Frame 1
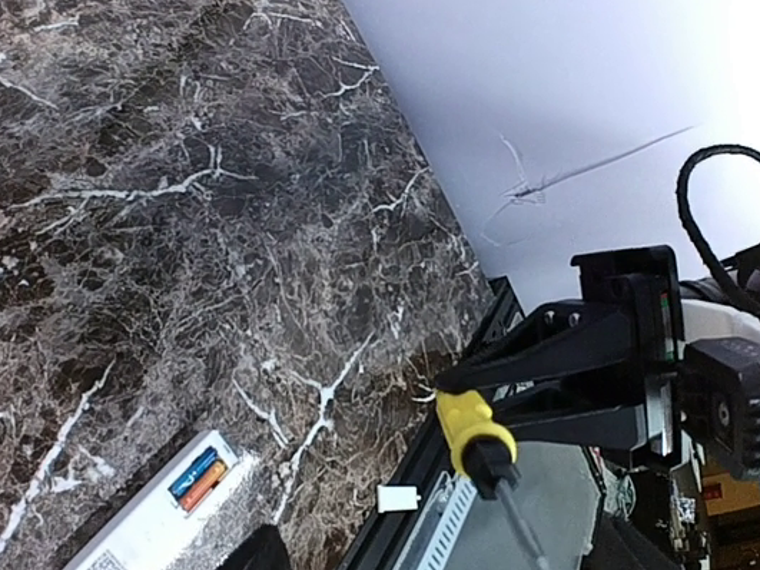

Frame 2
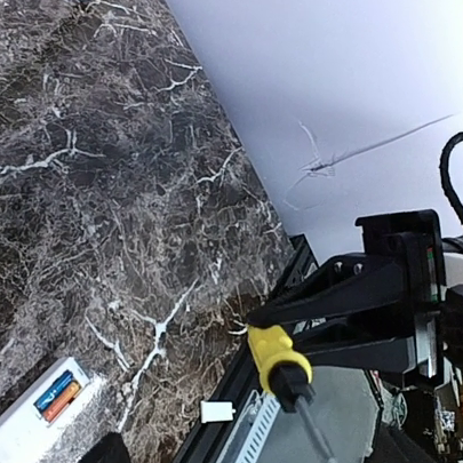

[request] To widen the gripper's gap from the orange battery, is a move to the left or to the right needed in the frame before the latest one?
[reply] right
